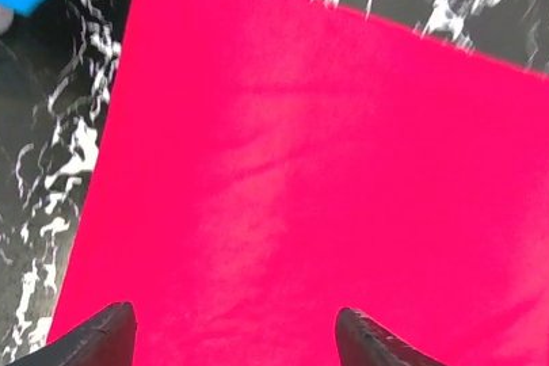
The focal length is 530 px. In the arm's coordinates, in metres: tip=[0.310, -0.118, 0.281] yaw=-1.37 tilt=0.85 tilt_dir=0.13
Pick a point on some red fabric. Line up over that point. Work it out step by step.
Red fabric: pixel (309, 161)
Spot straight below the gripper: (210, 270)
Gap right in the image ≈ 0.077 m
Gap up in the image ≈ 0.086 m
Image right, in the arm's axes = (cos(yaw), sin(yaw)) = (cos(-1.37), sin(-1.37)) = (0.199, -0.980)
Image up, in the arm's axes = (-sin(yaw), cos(yaw)) = (0.980, 0.199)
Move = gap right * image right + gap up * image up = 0.077 * (0.199, -0.980) + 0.086 * (0.980, 0.199) = (0.100, -0.058) m
Goal = tip + move = (0.310, -0.118) + (0.100, -0.058) = (0.410, -0.176) m
Length of the move = sqrt(0.100^2 + (-0.058)^2) = 0.116 m
Lined up already (within 0.02 m)? 0.116 >= 0.02, so no
